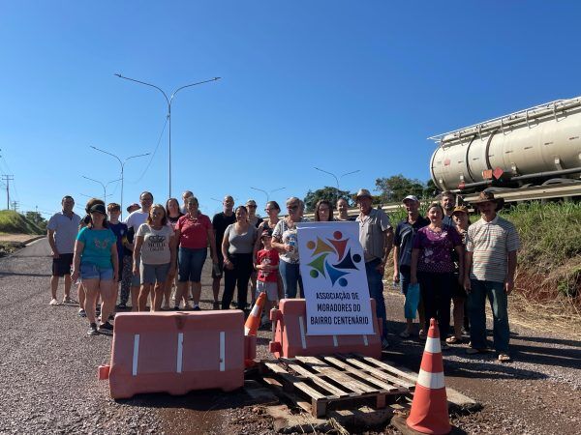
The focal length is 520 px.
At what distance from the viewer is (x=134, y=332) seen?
4.66 m

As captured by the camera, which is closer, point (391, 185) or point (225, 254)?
point (225, 254)

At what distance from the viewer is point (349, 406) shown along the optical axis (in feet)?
14.1

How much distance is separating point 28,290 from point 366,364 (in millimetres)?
9134

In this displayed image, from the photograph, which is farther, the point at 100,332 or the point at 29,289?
the point at 29,289

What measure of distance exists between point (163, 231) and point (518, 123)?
12.3 meters

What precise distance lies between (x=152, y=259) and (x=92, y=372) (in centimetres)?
237

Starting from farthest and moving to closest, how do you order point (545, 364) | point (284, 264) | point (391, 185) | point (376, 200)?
point (391, 185), point (376, 200), point (284, 264), point (545, 364)

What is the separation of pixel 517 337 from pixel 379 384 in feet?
12.1

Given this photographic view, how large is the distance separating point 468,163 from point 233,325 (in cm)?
1454

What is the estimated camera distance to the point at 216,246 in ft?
28.4

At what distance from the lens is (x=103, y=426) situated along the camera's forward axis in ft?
13.0

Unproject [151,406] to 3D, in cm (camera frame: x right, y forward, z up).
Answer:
(-117, 441, -160)

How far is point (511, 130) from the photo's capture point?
52.2ft

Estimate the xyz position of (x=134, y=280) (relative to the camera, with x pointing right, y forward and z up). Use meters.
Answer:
(-2.41, 8.05, -0.98)

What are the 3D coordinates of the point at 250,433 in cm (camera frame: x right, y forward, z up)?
(-30, 388, -161)

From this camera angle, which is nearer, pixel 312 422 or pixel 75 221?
pixel 312 422

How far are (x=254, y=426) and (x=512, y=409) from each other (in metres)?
2.20

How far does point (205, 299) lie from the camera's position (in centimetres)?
1034

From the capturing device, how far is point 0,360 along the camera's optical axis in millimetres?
5738

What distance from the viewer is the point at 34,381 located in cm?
502

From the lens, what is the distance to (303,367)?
5125mm

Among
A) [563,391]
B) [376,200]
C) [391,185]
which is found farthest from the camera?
[391,185]
